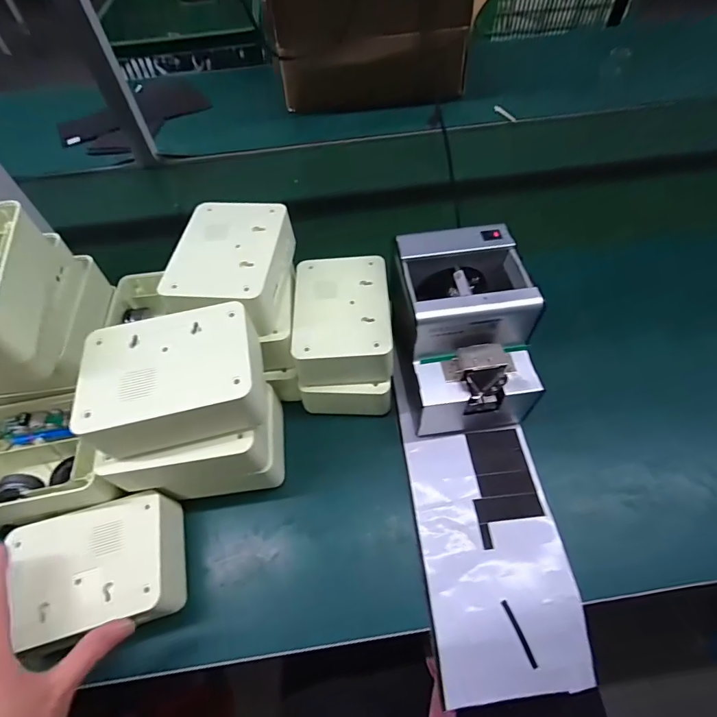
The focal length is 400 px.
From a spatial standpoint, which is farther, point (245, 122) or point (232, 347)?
point (245, 122)

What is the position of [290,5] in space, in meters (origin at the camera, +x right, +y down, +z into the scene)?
(-0.130, -0.681, 0.772)

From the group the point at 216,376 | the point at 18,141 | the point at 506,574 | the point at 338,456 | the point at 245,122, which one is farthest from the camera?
the point at 18,141

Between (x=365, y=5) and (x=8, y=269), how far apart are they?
84.4 centimetres

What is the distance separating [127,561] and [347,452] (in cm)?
22.7

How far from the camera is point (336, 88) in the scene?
88.8 cm

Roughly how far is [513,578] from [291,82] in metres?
0.985

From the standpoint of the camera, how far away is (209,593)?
1.258 feet

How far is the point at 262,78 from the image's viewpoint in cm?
99.3

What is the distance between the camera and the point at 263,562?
0.399m

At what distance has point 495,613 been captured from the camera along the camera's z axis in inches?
14.41

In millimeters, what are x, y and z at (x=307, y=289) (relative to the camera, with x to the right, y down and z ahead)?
(-57, -77, 445)

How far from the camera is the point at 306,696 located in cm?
45.7

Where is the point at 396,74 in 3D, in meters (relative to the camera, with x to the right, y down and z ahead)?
(0.083, -0.617, 0.870)

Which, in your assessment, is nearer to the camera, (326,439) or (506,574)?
(506,574)

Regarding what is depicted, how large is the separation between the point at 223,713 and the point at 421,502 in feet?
2.568

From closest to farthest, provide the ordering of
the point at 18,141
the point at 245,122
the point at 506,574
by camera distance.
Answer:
1. the point at 506,574
2. the point at 245,122
3. the point at 18,141

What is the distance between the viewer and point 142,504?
14.89 inches

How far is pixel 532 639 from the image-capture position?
0.359m

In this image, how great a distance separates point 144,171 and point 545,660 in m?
1.007

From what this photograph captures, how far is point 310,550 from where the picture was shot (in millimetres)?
408

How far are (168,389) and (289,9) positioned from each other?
0.837 meters

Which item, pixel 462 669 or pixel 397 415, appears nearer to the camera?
pixel 462 669
